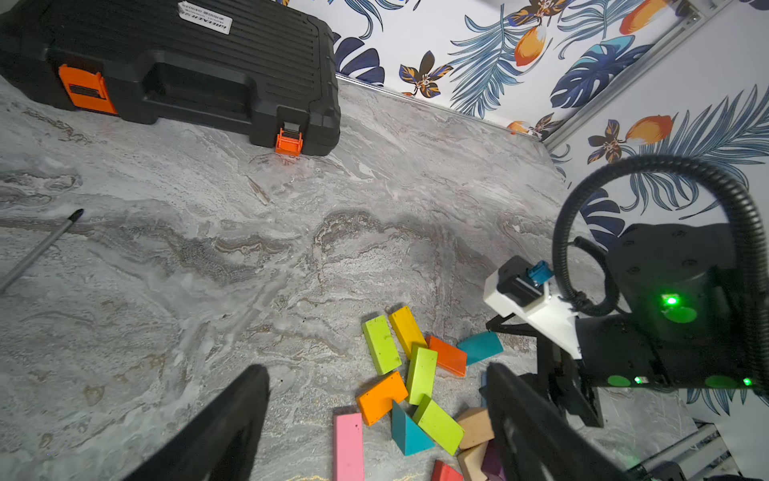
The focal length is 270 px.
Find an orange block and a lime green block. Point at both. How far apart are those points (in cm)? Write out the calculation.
Orange block: at (375, 401), depth ≈ 30.8 cm
Lime green block: at (385, 356), depth ≈ 33.9 cm
Offset in the image plane ≈ 3.7 cm
Depth offset = 33.9 − 30.8 = 3.1 cm
Straight-line distance = √(offset in the image plane² + depth offset²) = √(3.7² + 3.1²) = 4.8 cm
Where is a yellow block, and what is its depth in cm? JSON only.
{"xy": [401, 319], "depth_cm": 36.8}
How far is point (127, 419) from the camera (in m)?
0.234
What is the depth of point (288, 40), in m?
0.441
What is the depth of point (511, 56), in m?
0.646
